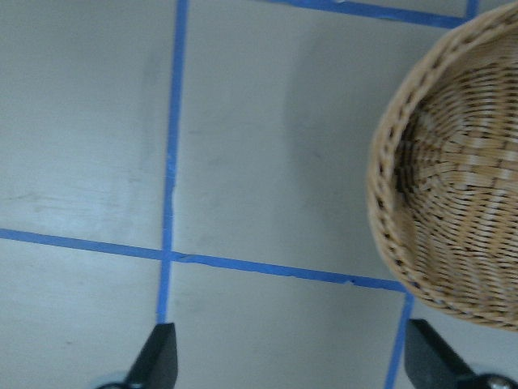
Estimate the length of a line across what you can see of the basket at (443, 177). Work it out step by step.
Actual size ≈ 19.9 cm
Edges: (442, 38), (442, 310)
Apparent size = 310 - 38 = 272 px
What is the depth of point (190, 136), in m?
0.330
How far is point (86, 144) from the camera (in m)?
0.333
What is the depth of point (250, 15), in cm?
30.7
